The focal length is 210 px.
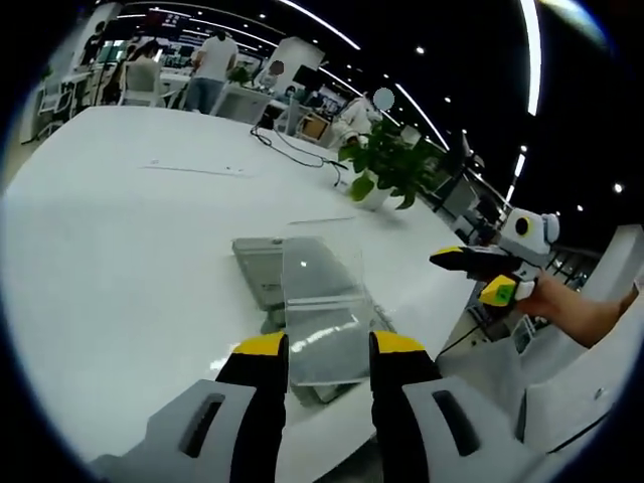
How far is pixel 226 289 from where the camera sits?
248mm

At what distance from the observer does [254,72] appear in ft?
9.344

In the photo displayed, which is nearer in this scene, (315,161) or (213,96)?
(315,161)

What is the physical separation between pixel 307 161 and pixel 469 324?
2.562m

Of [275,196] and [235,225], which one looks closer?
[235,225]

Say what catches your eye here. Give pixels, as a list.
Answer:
- open clear plastic box (303, 292)

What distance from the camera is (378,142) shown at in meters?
0.659

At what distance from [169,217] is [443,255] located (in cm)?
42.7

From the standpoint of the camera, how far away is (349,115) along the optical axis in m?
1.393

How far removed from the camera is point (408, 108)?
431.0 centimetres

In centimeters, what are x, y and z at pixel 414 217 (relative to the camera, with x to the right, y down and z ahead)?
(47.7, -12.5, 109.2)

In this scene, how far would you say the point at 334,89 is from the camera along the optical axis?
438.5cm

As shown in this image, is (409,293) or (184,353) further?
(409,293)

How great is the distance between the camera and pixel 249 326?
0.742 ft

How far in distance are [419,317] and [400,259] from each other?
21.2cm

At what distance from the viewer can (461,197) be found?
482.2 centimetres

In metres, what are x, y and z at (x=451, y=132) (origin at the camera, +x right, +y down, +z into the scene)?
(3.063, -2.668, 4.078)

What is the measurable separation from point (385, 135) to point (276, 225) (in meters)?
0.512
